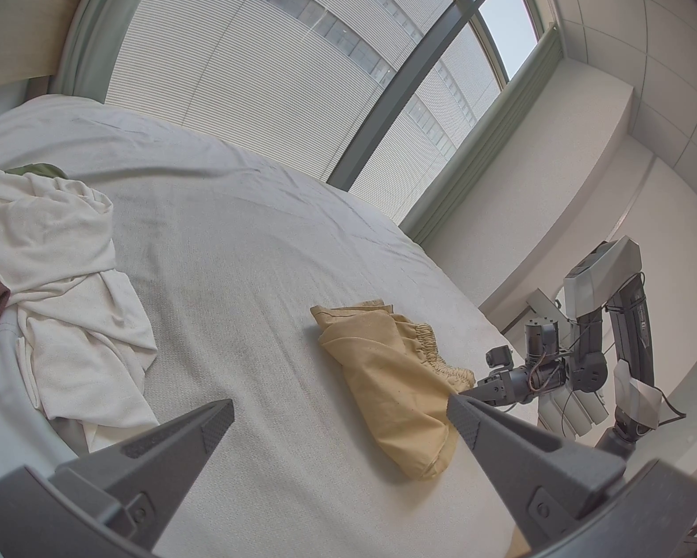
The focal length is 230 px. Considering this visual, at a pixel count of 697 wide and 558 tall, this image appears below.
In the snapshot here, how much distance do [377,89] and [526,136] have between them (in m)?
1.428

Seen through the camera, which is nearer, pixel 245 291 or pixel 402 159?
pixel 245 291

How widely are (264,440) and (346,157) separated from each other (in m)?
1.528

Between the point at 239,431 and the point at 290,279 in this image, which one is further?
the point at 290,279

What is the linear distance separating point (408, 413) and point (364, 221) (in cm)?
87.1

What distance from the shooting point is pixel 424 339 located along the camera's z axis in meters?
0.369

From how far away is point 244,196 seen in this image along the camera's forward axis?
1.574ft

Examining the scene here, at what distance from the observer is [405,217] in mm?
1895

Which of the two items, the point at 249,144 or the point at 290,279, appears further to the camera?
the point at 249,144

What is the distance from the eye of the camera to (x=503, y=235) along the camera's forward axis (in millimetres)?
1699

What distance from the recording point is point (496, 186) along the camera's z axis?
1.719m

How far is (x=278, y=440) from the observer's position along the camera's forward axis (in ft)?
0.538

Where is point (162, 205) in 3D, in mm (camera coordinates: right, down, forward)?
(-293, -120, 289)

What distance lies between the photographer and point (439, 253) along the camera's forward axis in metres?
2.043

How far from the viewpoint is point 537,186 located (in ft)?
4.939

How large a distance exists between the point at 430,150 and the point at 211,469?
1974mm

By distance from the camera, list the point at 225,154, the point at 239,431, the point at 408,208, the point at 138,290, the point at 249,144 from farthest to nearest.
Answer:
the point at 408,208, the point at 249,144, the point at 225,154, the point at 138,290, the point at 239,431

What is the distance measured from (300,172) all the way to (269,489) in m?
1.216

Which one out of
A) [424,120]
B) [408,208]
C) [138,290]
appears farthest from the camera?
[408,208]

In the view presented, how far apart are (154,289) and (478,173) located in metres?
2.241

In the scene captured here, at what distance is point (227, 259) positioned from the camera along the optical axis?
0.296 meters

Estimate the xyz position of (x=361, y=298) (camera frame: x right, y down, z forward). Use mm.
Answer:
(26, 36, 440)

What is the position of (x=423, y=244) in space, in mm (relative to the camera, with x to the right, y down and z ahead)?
(699, -317, 2070)
